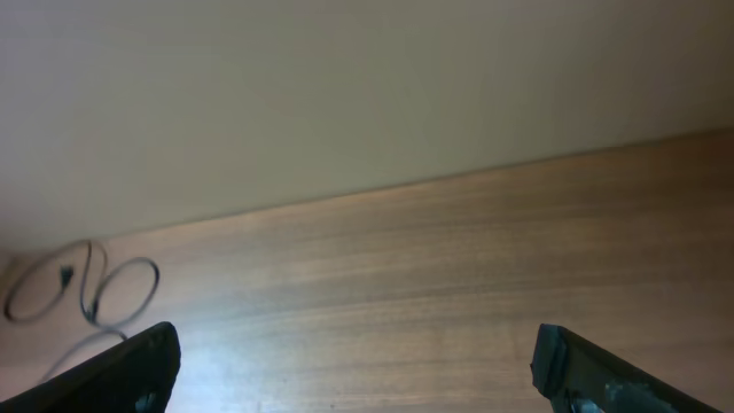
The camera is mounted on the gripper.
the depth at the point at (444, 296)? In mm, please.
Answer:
about 581 millimeters
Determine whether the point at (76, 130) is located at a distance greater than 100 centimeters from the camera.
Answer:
nope
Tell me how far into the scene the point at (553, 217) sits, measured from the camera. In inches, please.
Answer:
about 24.2 inches
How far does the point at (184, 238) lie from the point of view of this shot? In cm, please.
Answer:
about 80.1 centimeters
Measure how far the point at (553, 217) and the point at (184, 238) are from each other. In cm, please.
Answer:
about 72.9 centimeters
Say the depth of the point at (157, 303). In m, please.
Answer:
about 0.713 meters
